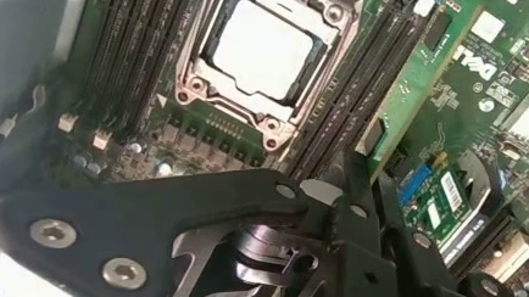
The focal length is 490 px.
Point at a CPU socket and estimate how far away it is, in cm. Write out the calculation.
Pixel: (271, 38)
Edge pixels: (201, 2), (330, 77)
Size in the image = √((330 - 201)² + (77 - 2)²) = 149 px
Real size ≈ 7.6 cm
Distance from the camera = focal length × real size / size in the image = 490 × 7.6 / 149 = 25.0 cm
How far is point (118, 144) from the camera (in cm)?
28.2
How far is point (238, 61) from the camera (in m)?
0.25
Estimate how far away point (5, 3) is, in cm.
18.9
